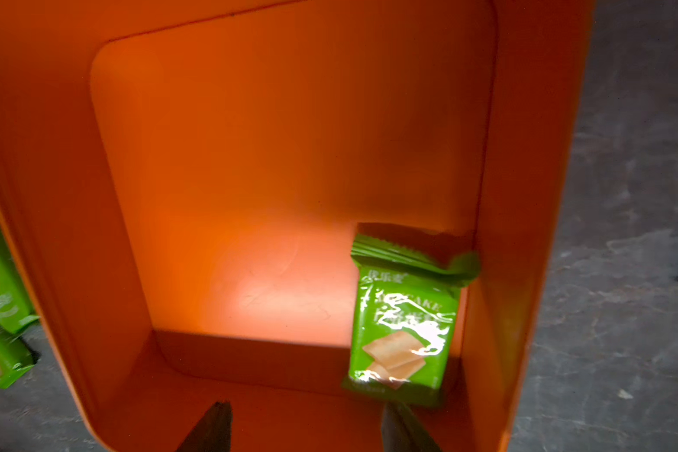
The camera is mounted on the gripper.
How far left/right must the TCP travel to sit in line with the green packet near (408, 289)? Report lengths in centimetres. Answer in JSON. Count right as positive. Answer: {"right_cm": 4.6}
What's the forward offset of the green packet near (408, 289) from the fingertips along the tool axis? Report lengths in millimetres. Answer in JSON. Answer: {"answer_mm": 48}
